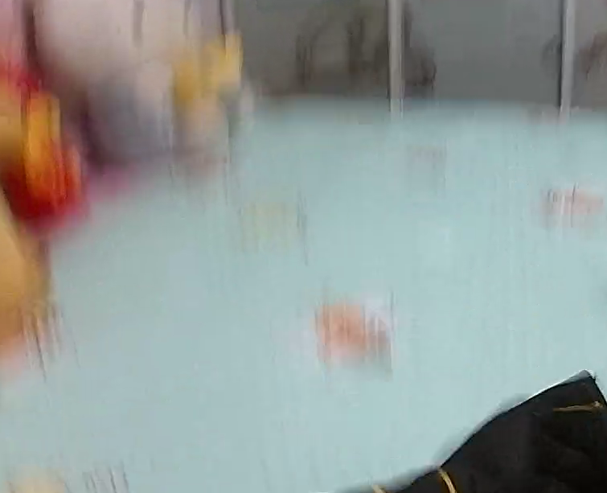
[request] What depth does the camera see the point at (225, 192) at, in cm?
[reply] 101.5 cm.
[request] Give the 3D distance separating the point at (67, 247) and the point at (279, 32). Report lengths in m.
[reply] 1.746 m.
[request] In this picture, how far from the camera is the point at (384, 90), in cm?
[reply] 236.1 cm.
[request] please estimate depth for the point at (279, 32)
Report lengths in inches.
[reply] 93.7 in.
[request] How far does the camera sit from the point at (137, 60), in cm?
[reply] 116.3 cm.
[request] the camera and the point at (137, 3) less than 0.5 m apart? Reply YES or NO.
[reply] NO.
